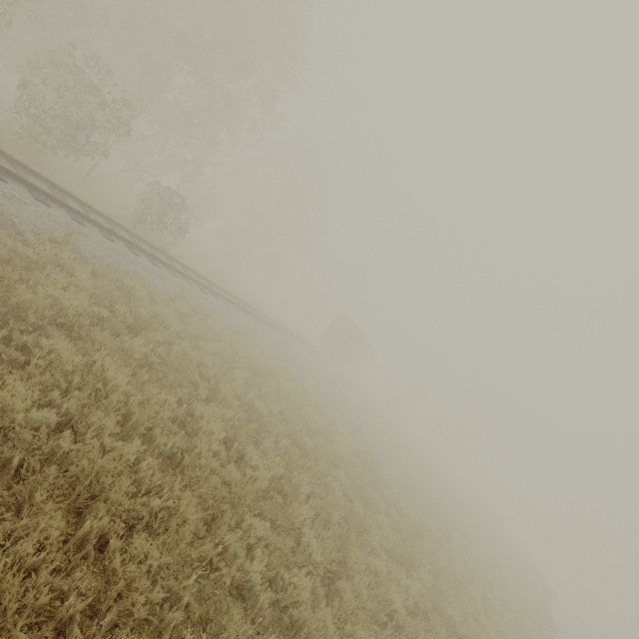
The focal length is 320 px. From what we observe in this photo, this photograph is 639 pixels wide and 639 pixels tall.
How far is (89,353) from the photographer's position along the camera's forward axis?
5527 millimetres

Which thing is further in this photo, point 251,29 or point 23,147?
point 251,29

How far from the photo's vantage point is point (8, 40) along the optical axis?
60.2 feet

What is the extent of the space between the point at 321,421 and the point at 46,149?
49.9ft

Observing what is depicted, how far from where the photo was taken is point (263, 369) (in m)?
12.3

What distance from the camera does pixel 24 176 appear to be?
8.96 metres

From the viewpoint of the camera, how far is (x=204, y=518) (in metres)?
4.77

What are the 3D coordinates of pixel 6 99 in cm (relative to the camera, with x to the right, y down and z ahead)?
(-1661, -1168, 1695)

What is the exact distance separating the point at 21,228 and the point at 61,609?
7.85 meters

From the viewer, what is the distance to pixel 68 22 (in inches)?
628

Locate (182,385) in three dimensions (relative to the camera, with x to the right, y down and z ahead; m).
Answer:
(-3.09, 1.50, 7.20)

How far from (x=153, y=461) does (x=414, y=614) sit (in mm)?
6812

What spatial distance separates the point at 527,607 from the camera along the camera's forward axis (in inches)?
520

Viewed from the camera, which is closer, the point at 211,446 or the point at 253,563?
the point at 253,563

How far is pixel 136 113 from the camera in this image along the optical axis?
44.3ft

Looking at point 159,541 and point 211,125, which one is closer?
point 159,541

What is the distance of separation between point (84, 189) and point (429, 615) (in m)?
20.6

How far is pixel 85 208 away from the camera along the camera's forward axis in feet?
36.0

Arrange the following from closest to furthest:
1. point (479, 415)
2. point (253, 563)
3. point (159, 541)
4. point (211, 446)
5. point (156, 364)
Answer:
point (159, 541)
point (253, 563)
point (211, 446)
point (156, 364)
point (479, 415)

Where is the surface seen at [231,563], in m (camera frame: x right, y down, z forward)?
(-1.19, 3.28, 4.29)

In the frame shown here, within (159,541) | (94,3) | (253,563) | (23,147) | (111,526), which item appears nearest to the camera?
(159,541)
